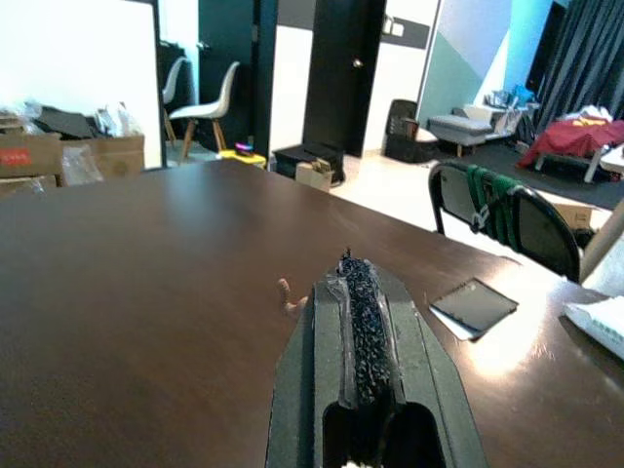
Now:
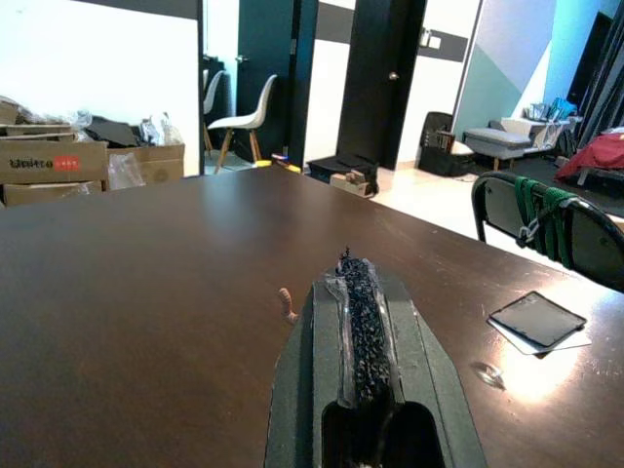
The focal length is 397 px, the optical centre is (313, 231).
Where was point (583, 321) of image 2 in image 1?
[516, 305]
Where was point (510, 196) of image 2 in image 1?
[463, 184]
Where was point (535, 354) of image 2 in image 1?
[470, 339]
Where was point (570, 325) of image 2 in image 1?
[504, 309]
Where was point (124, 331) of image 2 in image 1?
[61, 335]
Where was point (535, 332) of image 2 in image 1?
[471, 318]
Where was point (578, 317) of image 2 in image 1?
[512, 301]
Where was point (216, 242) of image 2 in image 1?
[165, 239]
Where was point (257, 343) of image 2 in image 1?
[199, 341]
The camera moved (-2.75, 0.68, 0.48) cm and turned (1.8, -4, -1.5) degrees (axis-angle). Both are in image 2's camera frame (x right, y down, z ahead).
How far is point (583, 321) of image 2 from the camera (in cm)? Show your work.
In image 1: (516, 305)
Lens distortion: small
Without the rotation = (516, 305) rotated by (-1.8, 4, 1.5) degrees = (552, 327)
Disparity in x = 552 − 583 = -31 px
Pixels from centre = 552 − 313 = 239 px
Depth = (focal length × move right − pixels from centre × move ahead) / disparity = (397 × (-2.75) − 239 × 0.48) / (-31) = (-1091.75 − 114.72) / (-31) = -1206.47 / (-31) = 38.9 cm
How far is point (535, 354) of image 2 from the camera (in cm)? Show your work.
In image 1: (470, 339)
Lens distortion: small
Without the rotation = (470, 339) rotated by (-1.8, 4, 1.5) degrees = (501, 361)
Disparity in x = 501 − 535 = -34 px
Pixels from centre = 501 − 313 = 188 px
Depth = (focal length × move right − pixels from centre × move ahead) / disparity = (397 × (-2.75) − 188 × 0.48) / (-34) = (-1091.75 − 90.24) / (-34) = -1181.99 / (-34) = 34.8 cm
